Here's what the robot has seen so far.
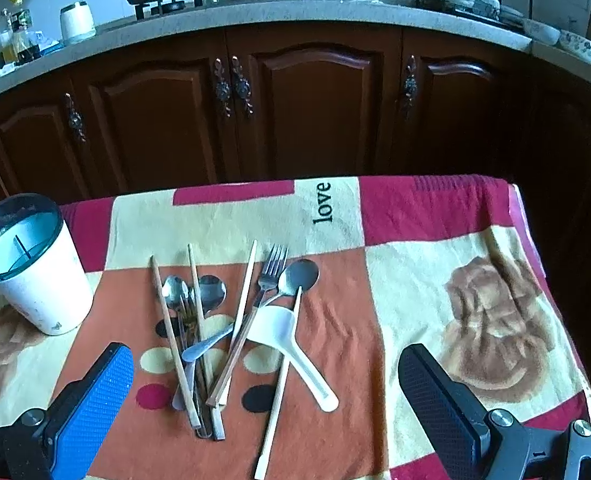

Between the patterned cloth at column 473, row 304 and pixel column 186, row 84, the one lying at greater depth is pixel column 186, row 84.
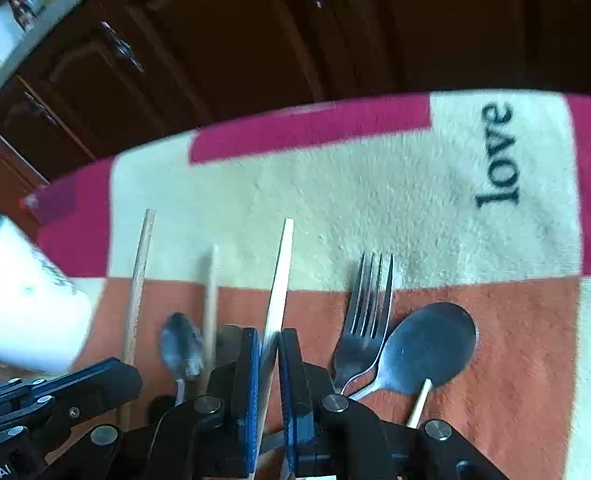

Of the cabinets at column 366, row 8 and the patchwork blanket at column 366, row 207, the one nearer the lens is the patchwork blanket.
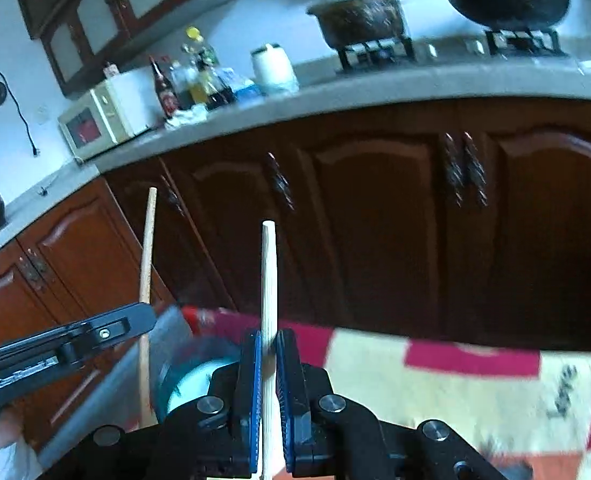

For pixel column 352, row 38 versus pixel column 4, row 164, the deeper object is pixel column 4, row 164.
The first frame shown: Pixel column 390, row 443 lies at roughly 0.232 m from the camera.
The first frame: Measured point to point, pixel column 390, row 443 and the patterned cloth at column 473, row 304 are 0.190 m apart.
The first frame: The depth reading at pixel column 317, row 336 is 0.321 m.
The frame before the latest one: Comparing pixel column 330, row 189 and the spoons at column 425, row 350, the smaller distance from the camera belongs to the spoons at column 425, row 350.
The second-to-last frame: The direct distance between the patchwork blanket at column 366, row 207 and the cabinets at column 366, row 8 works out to 0.441 m.
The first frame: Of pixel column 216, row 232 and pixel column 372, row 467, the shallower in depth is pixel column 372, row 467.
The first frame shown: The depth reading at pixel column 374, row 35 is 0.635 m.
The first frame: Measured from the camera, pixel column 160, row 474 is 0.210 m away.
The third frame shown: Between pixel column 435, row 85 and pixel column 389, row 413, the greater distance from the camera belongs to pixel column 435, row 85.
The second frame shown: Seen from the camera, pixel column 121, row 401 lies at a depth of 0.125 m.
